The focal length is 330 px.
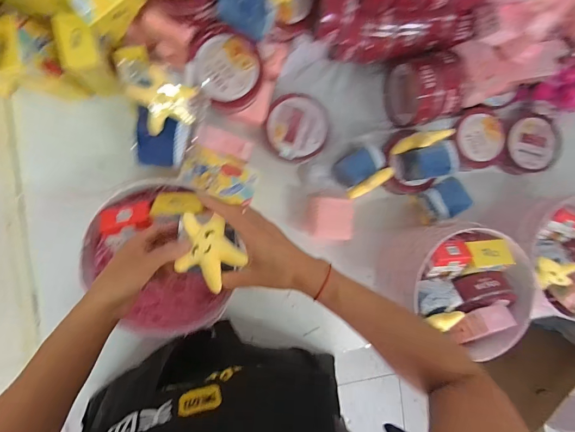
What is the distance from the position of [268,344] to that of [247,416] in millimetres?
135

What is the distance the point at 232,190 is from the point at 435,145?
35.8 centimetres

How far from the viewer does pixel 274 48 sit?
558 millimetres

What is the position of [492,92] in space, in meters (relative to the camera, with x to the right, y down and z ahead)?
(0.396, -0.239, 0.659)

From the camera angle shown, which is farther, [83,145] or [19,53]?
[83,145]

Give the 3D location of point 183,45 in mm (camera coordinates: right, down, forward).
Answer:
(-161, -263, 513)

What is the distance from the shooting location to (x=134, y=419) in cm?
25.7

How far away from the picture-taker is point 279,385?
0.55m

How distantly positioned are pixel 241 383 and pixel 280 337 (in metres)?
0.12

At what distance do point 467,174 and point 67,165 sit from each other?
84.5 centimetres

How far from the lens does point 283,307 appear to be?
640mm

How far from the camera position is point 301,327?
651 millimetres

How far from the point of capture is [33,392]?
1.018ft

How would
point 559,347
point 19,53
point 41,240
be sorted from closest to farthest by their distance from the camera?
point 19,53 < point 41,240 < point 559,347

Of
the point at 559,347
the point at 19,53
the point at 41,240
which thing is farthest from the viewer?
the point at 559,347

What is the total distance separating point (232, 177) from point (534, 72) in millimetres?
609

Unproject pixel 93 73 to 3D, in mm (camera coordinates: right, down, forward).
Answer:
(-292, -214, 493)

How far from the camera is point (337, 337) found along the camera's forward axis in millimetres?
681

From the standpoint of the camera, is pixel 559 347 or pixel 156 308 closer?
pixel 156 308

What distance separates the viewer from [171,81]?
0.49m

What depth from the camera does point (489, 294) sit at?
573 mm

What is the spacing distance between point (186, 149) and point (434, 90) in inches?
17.10
